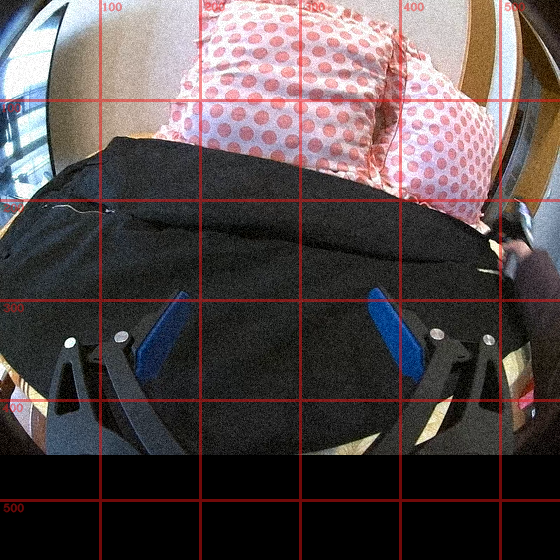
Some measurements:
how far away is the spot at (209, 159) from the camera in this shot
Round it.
0.33 m
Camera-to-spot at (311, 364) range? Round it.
0.13 m
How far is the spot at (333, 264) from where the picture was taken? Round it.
0.21 m
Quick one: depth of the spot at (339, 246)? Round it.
0.23 m
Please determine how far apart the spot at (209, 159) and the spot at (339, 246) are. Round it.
0.24 m
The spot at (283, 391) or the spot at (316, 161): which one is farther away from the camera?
the spot at (316, 161)
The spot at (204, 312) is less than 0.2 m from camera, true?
yes
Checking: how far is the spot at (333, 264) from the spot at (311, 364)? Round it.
0.10 m
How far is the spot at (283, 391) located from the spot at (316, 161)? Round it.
0.38 m
